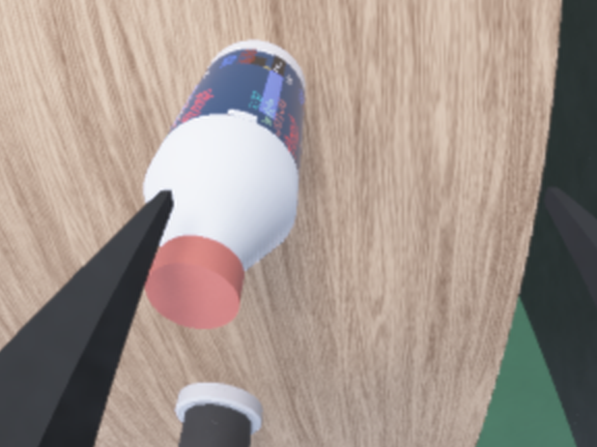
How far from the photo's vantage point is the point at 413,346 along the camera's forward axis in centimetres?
42.3

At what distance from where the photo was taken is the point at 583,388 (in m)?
0.876

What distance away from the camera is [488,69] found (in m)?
0.263

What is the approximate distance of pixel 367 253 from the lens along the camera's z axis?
1.162 ft

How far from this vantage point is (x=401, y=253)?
0.353m

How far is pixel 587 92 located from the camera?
0.759 m

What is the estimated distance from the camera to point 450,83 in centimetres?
27.0

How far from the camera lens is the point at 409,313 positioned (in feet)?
1.294

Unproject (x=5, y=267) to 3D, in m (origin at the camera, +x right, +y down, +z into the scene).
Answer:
(-0.267, 0.050, 0.393)

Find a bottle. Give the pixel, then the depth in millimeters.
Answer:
(226, 183), 163 millimeters

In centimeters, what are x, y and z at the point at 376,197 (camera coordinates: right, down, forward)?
(5.2, -1.7, 32.3)
